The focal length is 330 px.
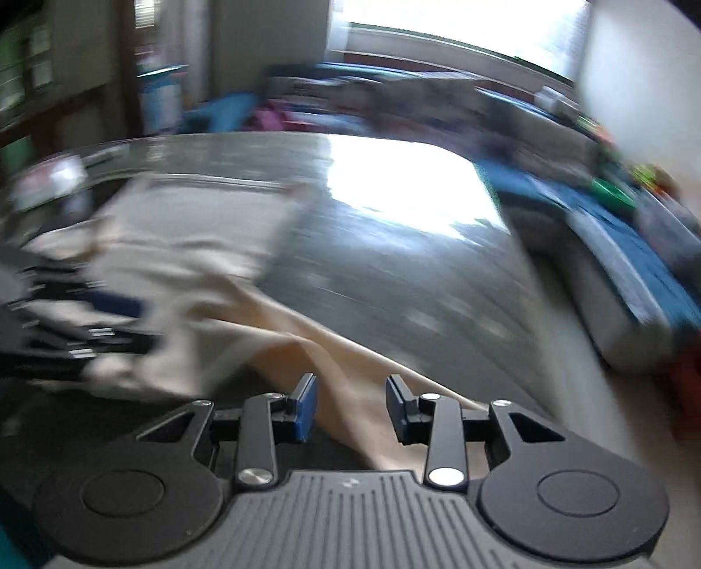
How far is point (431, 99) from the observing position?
60.40 inches

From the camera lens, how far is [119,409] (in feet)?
0.595

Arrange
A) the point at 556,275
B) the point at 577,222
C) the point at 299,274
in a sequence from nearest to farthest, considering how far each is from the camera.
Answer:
1. the point at 299,274
2. the point at 577,222
3. the point at 556,275

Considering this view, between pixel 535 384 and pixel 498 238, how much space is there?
0.679 ft

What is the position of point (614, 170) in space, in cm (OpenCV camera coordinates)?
(175.8, -89.0, 150.3)

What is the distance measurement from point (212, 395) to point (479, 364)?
0.199 m

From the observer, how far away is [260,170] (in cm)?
45.1

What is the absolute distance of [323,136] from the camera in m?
0.588

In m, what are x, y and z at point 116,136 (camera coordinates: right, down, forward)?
(-1.857, -1.331, 1.838)

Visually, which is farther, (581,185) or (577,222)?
(581,185)

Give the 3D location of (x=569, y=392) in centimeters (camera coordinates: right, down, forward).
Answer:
(82.2, 33.2, 99.5)

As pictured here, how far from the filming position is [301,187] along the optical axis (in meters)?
0.413

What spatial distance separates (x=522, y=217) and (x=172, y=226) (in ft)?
4.946

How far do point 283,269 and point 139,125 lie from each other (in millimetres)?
2665

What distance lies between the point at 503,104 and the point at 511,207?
824mm

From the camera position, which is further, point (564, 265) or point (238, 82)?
point (238, 82)

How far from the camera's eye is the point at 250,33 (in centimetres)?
143.9

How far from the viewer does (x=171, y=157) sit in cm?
49.9

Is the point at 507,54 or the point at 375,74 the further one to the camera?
the point at 507,54

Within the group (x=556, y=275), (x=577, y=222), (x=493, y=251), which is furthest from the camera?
(x=556, y=275)

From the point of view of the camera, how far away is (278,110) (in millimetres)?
1422

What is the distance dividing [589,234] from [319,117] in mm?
1465

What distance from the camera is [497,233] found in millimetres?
380
